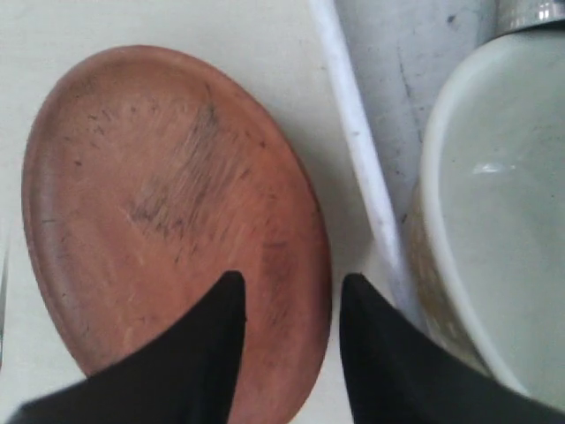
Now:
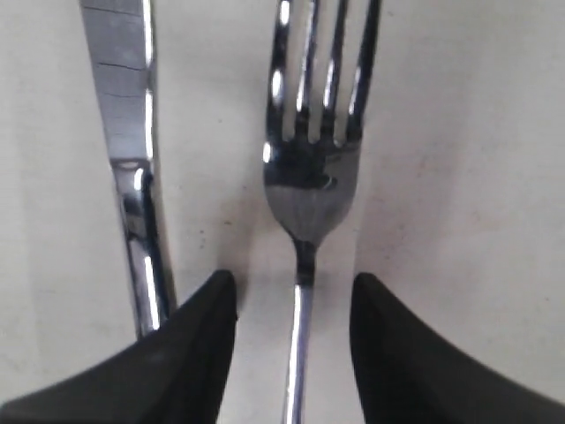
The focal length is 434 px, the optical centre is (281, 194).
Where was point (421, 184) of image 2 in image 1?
out of view
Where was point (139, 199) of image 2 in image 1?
out of view
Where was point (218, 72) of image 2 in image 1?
out of view
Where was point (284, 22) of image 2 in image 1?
out of view
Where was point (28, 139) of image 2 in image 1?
out of view
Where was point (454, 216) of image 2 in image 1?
out of view
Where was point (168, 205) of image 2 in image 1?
out of view
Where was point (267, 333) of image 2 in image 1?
out of view
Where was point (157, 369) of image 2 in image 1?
on the gripper
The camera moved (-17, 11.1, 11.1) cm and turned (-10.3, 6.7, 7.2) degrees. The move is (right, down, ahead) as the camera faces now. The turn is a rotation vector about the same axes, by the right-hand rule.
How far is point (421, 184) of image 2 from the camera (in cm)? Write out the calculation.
Same point in image 1: out of view, so can't triangulate
Depth by eye: about 11.6 cm
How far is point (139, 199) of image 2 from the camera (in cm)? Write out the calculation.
Same point in image 1: out of view, so can't triangulate
Depth by eye: about 11.9 cm
